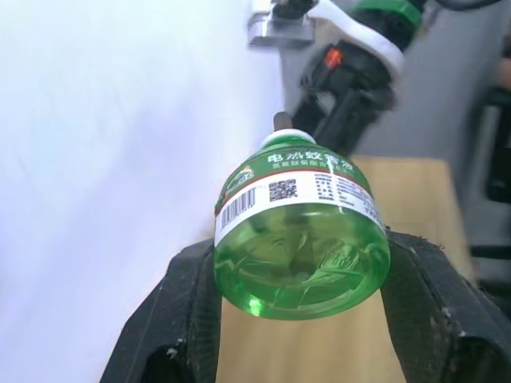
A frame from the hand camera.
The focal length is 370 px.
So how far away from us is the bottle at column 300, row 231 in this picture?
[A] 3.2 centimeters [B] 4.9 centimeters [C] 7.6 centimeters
C

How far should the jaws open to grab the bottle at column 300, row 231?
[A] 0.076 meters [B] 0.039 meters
B

